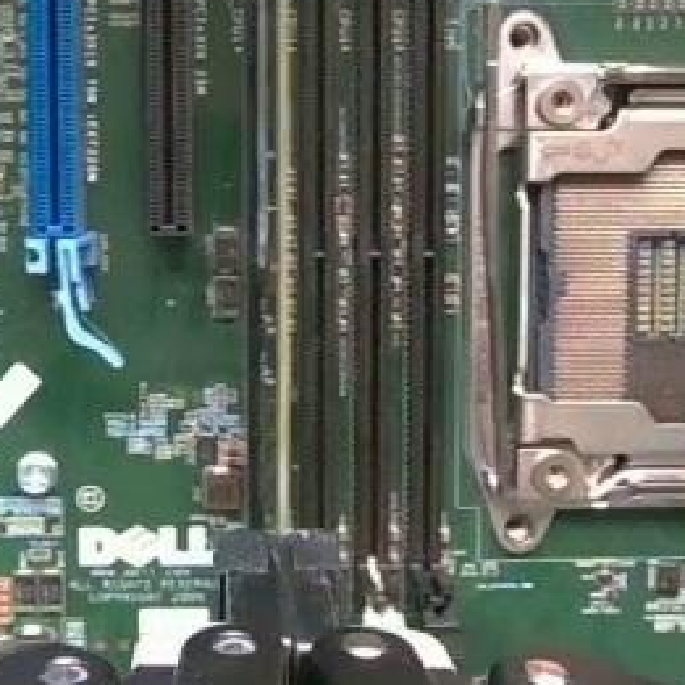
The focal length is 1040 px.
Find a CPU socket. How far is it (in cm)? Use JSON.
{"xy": [665, 213], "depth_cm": 19.6}
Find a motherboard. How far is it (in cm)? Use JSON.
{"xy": [261, 35], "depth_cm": 18.0}
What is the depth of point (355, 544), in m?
0.198
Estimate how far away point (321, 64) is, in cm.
19.5
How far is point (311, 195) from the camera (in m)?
0.195
